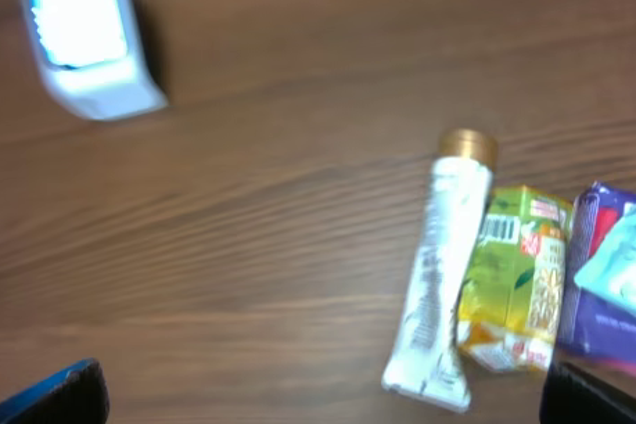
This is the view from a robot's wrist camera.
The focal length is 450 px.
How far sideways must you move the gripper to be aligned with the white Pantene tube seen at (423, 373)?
right: 75 mm
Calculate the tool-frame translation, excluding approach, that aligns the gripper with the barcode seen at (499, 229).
right: 133 mm, then down: 76 mm
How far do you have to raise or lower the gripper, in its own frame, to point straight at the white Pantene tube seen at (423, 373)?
down: 174 mm
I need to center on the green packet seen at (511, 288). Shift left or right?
right
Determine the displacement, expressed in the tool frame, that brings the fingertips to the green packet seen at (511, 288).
right: 139 mm, then down: 112 mm, then forward: 209 mm
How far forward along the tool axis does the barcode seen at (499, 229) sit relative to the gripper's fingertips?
235 mm
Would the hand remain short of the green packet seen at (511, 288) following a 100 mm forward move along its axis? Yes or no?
yes
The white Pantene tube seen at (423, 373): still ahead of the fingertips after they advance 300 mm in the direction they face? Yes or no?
no
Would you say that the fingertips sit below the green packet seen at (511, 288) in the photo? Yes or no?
yes
